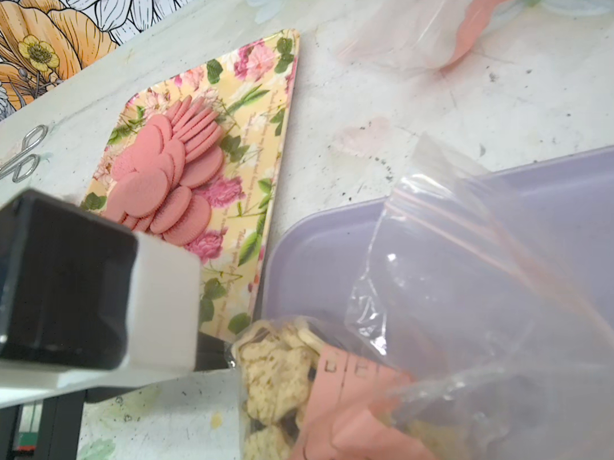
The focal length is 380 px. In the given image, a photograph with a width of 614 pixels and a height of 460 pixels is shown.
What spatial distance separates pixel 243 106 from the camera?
0.351 metres

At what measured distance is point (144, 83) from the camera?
0.470m

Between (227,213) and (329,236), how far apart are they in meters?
0.086

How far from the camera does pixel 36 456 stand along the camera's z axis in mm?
111

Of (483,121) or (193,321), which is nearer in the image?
(193,321)

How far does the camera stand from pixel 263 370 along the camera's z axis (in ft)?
0.513

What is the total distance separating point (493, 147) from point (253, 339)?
0.169 m

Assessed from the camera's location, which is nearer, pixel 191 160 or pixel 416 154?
pixel 416 154

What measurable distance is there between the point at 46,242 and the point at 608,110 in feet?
0.867

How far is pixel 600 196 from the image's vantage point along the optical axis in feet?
0.671

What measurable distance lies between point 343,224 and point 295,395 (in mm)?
119

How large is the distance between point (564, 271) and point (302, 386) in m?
0.125

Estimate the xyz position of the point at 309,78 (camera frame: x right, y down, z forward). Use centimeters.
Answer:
(-0.2, -11.8, 34.4)

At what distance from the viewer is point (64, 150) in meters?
0.458

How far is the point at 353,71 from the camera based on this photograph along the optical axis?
1.065 ft

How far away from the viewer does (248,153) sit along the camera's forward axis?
31.2 centimetres

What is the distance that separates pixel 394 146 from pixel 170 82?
0.264m

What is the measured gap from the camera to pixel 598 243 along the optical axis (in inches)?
7.58

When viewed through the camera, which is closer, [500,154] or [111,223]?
[111,223]

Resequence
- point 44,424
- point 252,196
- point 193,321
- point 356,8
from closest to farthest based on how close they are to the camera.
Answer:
point 193,321, point 44,424, point 252,196, point 356,8

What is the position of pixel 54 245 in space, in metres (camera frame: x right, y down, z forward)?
(-0.048, 0.003, 0.066)

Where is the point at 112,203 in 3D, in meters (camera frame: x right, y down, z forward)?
(-0.181, -0.023, 0.333)

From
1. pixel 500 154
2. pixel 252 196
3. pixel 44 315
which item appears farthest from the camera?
pixel 252 196
